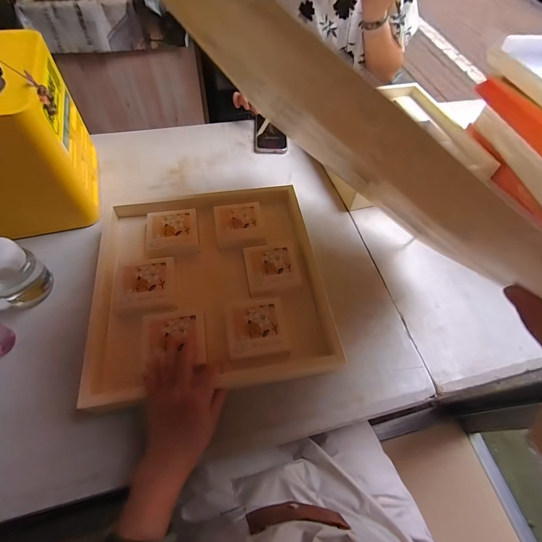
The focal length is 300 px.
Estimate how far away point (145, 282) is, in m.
0.458
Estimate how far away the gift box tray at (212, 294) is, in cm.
49.1
